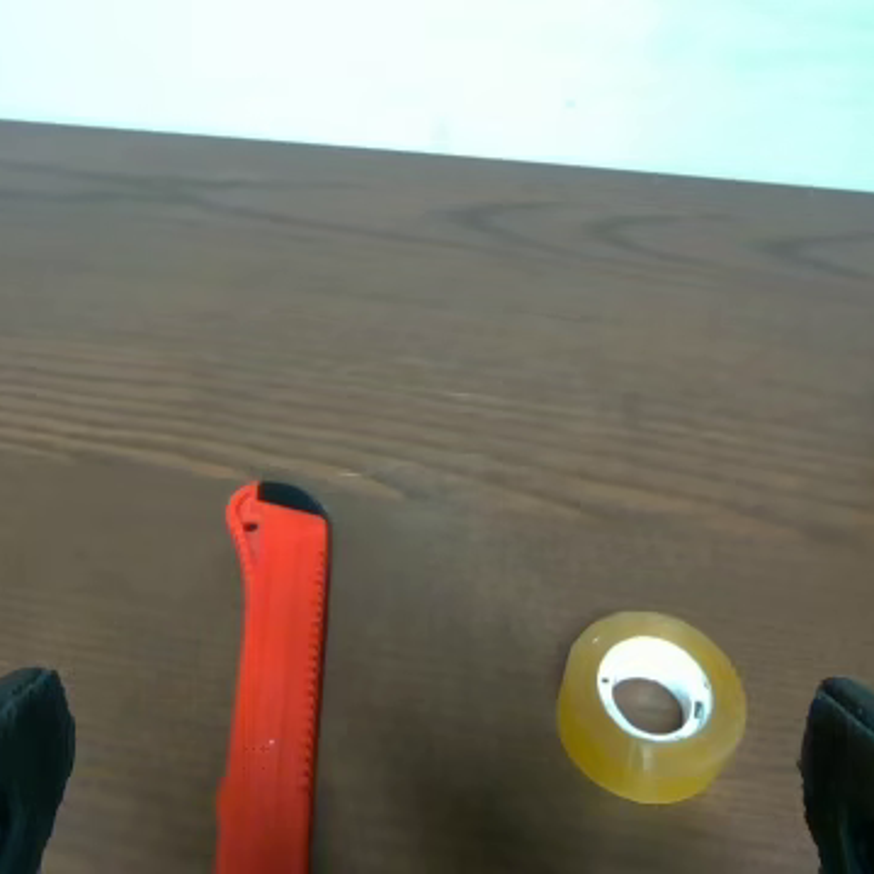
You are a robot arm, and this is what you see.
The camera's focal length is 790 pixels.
(1) Suppose the image is rotated 180 degrees. Which of the yellow tape roll or the red box cutter would end up nearer the bottom edge?
Solution: the red box cutter
(2) As the camera sees it, on which side, left or right, is the yellow tape roll free to be touched without a sideways swipe also catching the red box cutter?
Solution: right
(3) Suppose a toss meant for the yellow tape roll hit the red box cutter instead. Did it go wide to the right or left of the target, as seen by the camera?
Solution: left
